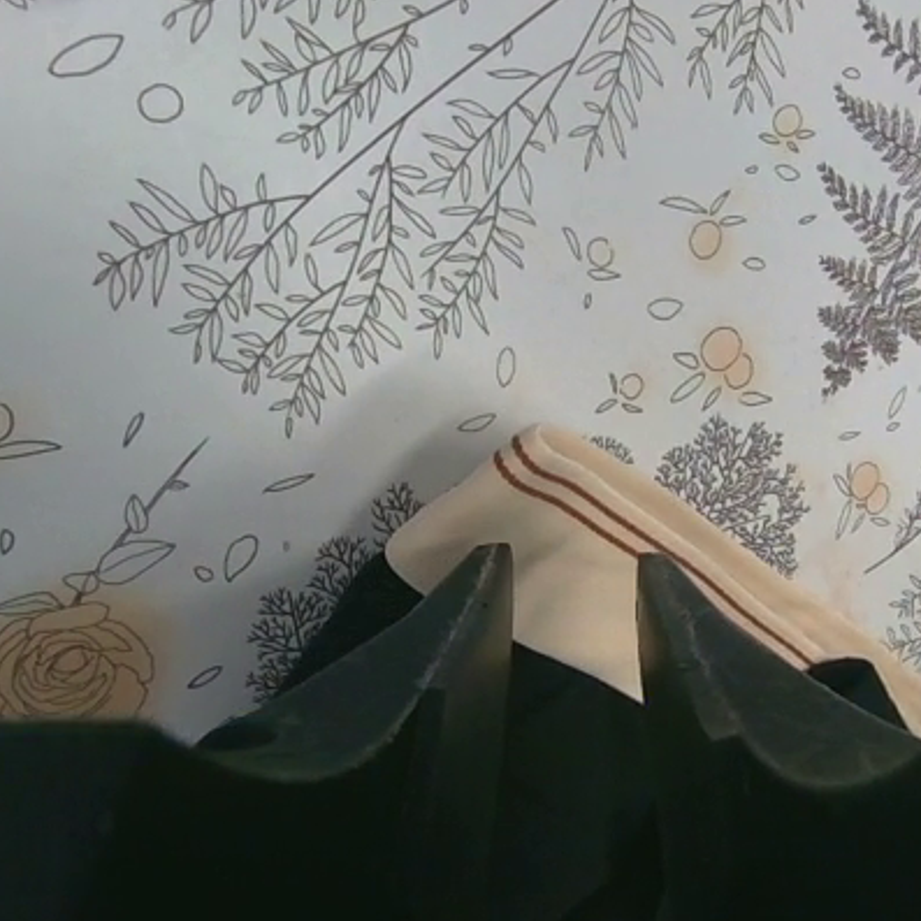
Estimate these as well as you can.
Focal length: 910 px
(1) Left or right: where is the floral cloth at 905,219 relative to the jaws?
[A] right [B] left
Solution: [A]
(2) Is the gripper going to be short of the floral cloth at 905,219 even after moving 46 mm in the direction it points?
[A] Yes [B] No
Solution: [A]
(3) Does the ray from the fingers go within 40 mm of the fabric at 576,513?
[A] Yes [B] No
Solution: [A]
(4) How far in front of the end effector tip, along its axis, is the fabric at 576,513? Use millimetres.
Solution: 24 mm
